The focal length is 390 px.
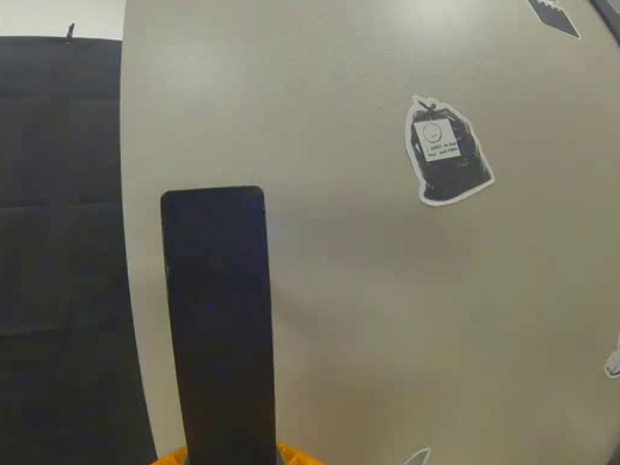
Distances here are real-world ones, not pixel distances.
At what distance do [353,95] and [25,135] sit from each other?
98.9cm

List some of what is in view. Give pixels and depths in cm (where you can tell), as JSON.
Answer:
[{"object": "cabinet door", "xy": [423, 313]}, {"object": "black upright handle", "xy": [218, 313], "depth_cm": 11.0}]

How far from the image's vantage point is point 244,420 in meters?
0.110

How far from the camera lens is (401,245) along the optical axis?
6.09 inches

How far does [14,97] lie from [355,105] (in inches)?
41.07

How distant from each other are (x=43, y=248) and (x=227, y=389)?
0.934 meters

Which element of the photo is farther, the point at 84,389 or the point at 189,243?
the point at 84,389

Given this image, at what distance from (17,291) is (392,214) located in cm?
94.0

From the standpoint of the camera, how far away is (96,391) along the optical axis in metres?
0.841

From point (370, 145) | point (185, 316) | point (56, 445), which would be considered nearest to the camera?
point (185, 316)

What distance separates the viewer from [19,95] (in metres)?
0.772

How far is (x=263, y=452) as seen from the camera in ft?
0.364

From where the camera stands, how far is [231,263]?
0.366ft

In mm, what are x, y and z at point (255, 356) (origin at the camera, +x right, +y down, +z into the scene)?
(-16, 43, 112)

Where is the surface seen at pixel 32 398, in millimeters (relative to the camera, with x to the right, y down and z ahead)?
(-675, 459, 703)

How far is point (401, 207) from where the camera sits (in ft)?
0.512

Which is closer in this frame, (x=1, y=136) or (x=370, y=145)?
(x=370, y=145)

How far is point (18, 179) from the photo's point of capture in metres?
0.766
